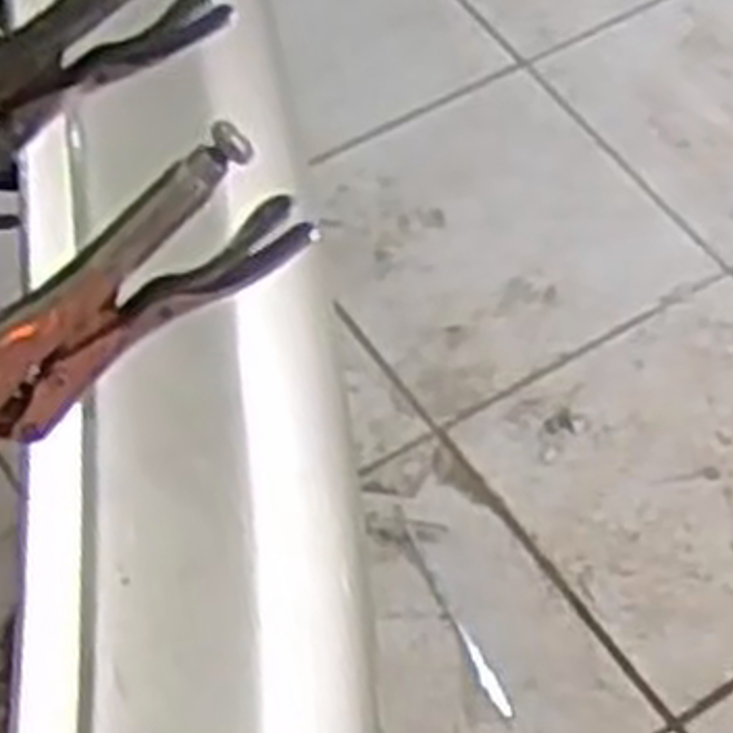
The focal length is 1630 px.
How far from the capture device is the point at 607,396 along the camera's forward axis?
137.7cm

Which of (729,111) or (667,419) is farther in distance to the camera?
(729,111)

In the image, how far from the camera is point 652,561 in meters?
1.269

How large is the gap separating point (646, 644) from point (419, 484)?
230mm

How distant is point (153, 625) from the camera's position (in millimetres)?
499

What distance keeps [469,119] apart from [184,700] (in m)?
1.170

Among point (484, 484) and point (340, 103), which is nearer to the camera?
point (484, 484)

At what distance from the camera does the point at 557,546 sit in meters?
1.287

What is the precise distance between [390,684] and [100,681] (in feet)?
2.507

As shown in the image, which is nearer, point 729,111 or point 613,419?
point 613,419

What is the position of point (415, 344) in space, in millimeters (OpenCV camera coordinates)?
(43, -19, 1421)

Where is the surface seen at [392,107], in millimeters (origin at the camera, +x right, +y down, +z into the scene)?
(26, -258, 1633)

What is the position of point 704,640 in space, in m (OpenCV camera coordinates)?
(0.257, 0.208, 1.223)

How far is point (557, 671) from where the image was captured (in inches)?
47.74

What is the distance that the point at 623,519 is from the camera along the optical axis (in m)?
1.299

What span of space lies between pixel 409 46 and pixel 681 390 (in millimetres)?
518

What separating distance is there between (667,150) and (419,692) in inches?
24.77

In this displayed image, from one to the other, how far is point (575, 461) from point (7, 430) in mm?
915

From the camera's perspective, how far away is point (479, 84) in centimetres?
165.0

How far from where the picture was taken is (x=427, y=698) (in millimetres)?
1212

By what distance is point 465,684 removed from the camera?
121.5 cm
